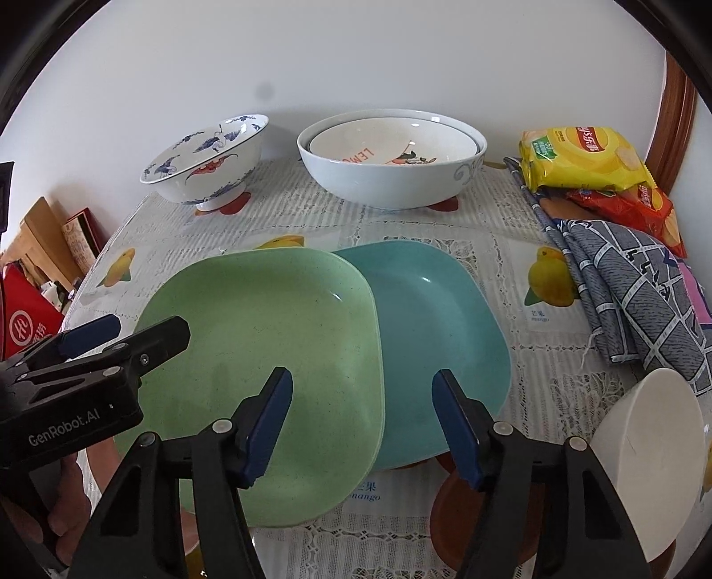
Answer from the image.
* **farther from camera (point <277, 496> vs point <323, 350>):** point <323, 350>
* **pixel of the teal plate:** <435, 329>
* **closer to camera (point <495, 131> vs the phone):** phone not visible
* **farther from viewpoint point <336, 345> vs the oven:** not in this picture
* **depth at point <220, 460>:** 0.058 m
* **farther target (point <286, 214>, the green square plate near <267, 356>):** point <286, 214>
